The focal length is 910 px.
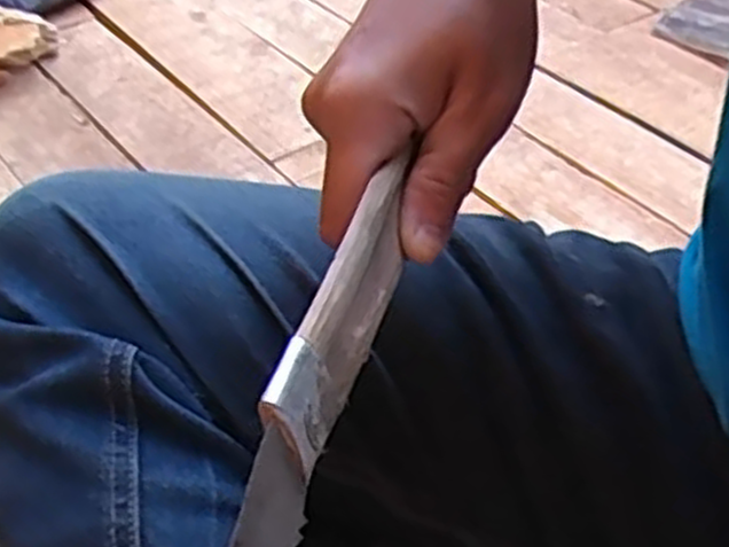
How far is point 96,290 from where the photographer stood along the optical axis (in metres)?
0.342

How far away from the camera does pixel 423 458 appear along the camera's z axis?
32.7cm

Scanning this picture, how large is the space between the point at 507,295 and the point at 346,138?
10.6 centimetres

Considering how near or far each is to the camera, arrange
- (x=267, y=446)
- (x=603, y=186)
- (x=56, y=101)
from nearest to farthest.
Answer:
(x=267, y=446) < (x=603, y=186) < (x=56, y=101)

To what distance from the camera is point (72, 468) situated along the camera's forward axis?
306 mm

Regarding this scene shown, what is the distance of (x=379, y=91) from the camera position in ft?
0.961

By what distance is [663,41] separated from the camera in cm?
95.1

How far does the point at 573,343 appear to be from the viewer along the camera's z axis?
1.158 ft

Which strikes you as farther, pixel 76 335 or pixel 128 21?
pixel 128 21

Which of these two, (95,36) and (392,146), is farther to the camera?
(95,36)

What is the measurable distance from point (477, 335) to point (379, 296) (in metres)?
0.081

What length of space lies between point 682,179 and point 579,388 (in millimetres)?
454

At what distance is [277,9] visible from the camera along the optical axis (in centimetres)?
97.5

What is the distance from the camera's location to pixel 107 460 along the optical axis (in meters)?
0.305

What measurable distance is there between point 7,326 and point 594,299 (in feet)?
0.751

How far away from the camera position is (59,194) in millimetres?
367

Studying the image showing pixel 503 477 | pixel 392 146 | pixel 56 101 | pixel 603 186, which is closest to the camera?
pixel 392 146

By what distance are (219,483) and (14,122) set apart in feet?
1.960

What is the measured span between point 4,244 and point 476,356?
193mm

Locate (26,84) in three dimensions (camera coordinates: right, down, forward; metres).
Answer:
(-0.324, -0.182, 0.859)

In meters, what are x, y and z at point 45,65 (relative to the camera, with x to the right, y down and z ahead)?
(-0.309, -0.201, 0.869)

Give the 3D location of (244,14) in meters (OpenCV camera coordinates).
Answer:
(-0.127, -0.271, 0.968)

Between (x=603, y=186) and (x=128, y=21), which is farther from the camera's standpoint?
(x=128, y=21)
